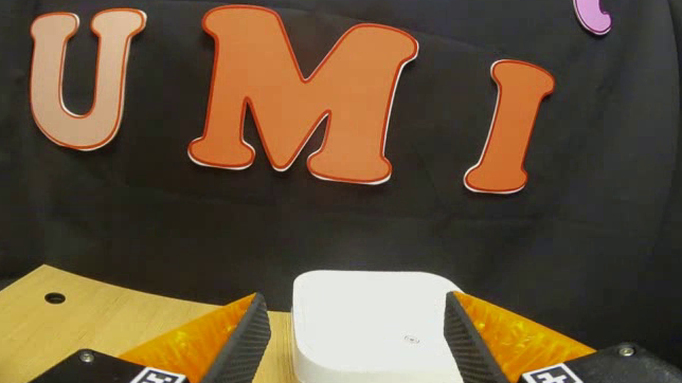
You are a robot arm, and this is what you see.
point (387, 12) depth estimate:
18.1 inches
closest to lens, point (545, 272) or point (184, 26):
point (184, 26)
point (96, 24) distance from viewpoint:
15.4 inches
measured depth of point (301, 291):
14.0 inches
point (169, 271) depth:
24.0 inches
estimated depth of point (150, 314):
22.2 inches
